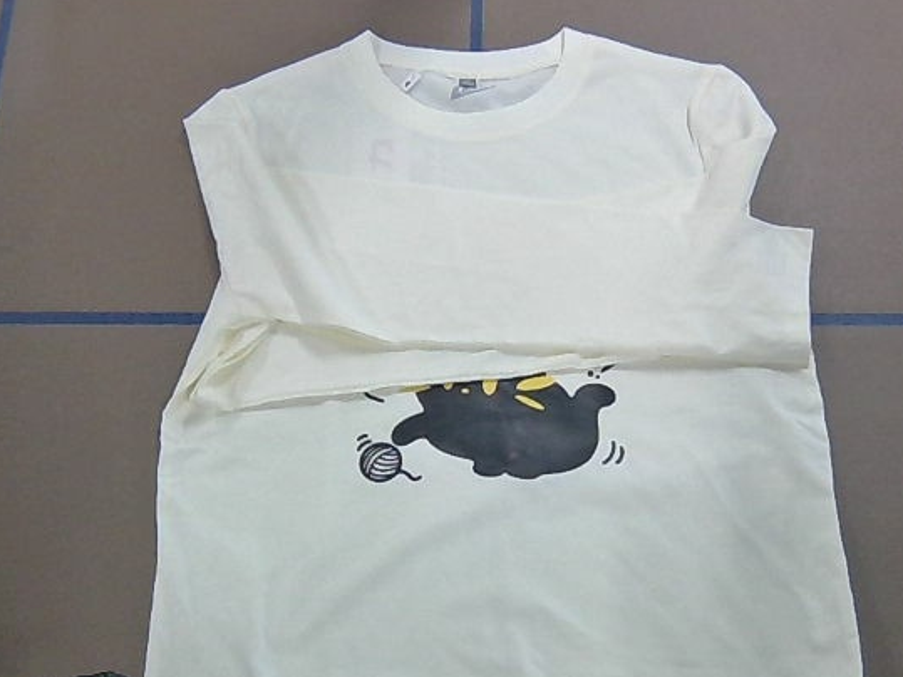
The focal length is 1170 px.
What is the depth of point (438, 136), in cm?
95.6
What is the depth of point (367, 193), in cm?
93.2
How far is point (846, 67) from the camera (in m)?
0.99
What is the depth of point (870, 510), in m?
0.85
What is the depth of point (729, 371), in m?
0.88
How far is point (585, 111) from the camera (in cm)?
97.1
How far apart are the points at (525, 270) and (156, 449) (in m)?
0.31
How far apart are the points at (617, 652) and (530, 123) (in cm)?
44.1
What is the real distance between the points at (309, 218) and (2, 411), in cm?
27.2
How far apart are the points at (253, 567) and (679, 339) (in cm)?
35.2
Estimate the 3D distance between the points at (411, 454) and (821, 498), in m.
0.30
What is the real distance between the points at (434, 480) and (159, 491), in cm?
19.9
